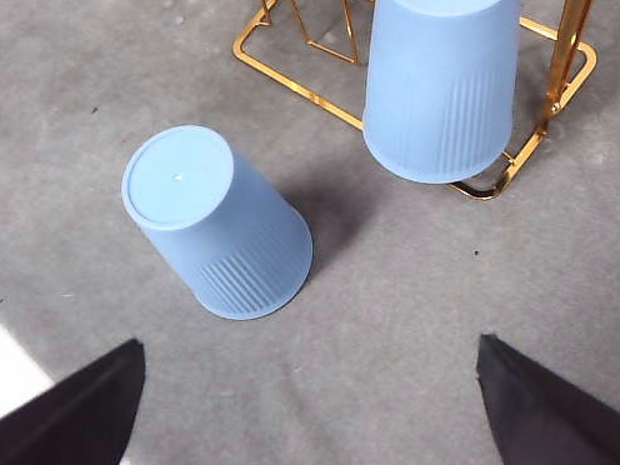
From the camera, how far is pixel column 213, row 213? 25.0 cm
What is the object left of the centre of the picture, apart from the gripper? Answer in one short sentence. It is a blue plastic cup turned upside down.
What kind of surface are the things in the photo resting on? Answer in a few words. A mottled grey surface
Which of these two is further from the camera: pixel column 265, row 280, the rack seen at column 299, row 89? the rack seen at column 299, row 89
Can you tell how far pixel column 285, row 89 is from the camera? 40.3 cm
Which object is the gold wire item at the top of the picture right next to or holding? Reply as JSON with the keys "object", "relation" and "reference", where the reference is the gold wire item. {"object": "upper blue cup", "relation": "on", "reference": "gold wire rack"}
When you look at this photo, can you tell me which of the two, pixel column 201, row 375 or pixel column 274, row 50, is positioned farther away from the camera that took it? pixel column 274, row 50
